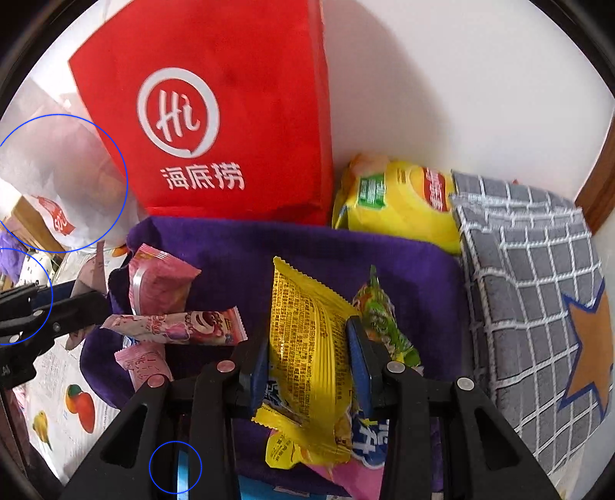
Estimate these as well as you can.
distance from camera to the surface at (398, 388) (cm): 6.9
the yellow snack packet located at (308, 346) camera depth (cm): 10.1
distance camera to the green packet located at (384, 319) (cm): 13.7
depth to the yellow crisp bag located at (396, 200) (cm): 21.5
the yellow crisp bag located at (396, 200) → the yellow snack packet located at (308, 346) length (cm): 17.2
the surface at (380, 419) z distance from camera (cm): 6.7
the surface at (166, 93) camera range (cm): 11.7
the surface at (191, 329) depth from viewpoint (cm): 16.2
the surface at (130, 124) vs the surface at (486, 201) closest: surface at (130, 124)
